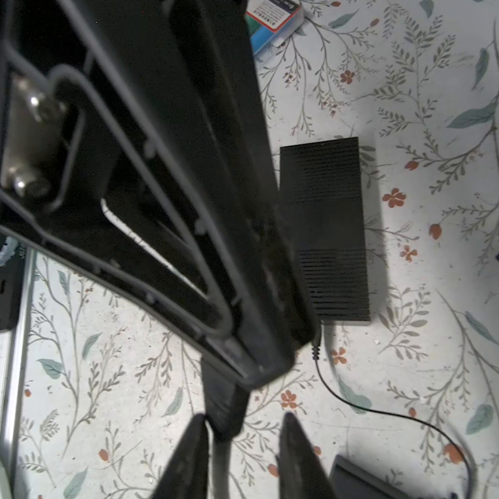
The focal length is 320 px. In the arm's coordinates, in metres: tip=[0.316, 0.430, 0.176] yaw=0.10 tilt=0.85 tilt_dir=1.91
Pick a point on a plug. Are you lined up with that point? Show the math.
Plug: pixel (224, 407)
Spot straight below the gripper: (241, 429)
Offset right in the image ≈ 0.000 m
Offset up in the image ≈ 0.007 m
Image right, in the arm's axes = (cos(yaw), sin(yaw)) = (cos(0.10), sin(0.10)) = (0.995, 0.100)
Image up, in the arm's axes = (-sin(yaw), cos(yaw)) = (-0.100, 0.995)
Move = offset right × image right + offset up × image up = 0.000 × (0.995, 0.100) + 0.007 × (-0.100, 0.995) = (-0.001, 0.007) m
New position = tip + move = (0.316, 0.430) + (-0.001, 0.007) = (0.315, 0.437) m
Length of the move = √((-0.001)² + 0.007²) = 0.007 m
Lined up (within 0.02 m)? 0.007 < 0.02, so yes
